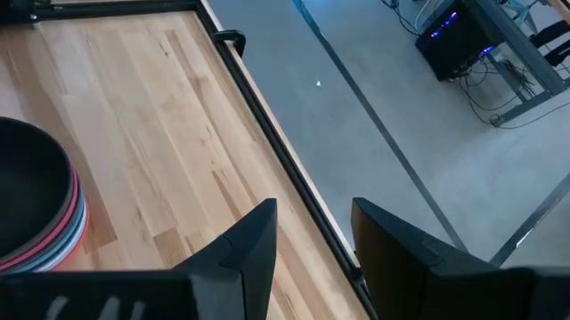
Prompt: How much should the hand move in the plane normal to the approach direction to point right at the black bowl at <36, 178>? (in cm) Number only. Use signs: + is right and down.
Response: [-31.0, 8.2]

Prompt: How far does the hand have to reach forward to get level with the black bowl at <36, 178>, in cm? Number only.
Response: 21.2

